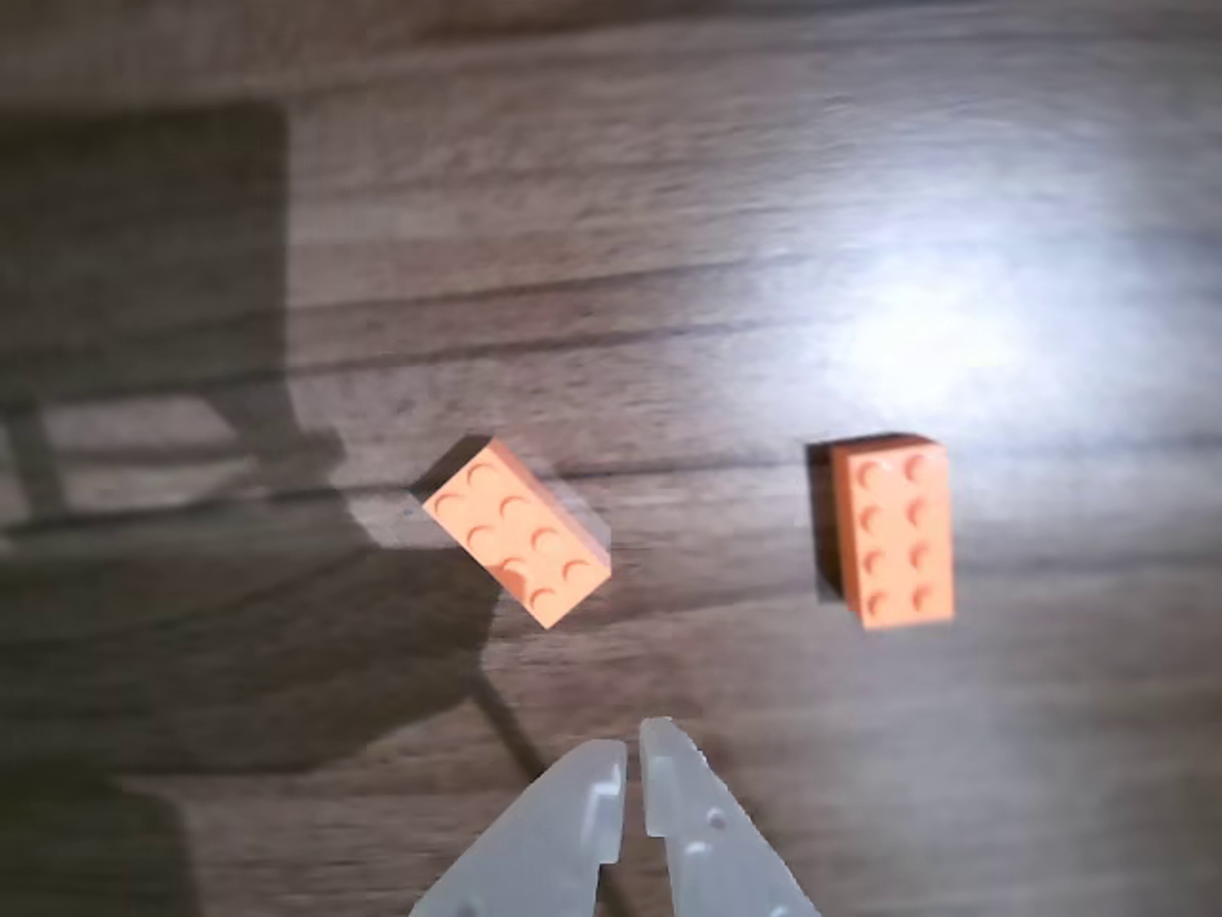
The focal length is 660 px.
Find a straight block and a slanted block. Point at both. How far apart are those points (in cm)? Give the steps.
Straight block: at (890, 528), depth ≈ 11.3 cm
Slanted block: at (516, 532), depth ≈ 11.5 cm
Gap in the image plane ≈ 6.4 cm
Depth gap = 11.5 - 11.3 = 0.2 cm
Total distance = sqrt(gap in the image plane^2 + depth gap^2) = sqrt(6.4^2 + 0.2^2) = 6.4 cm
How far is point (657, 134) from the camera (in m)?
0.11
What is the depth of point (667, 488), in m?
0.12
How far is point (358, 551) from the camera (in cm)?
12.6
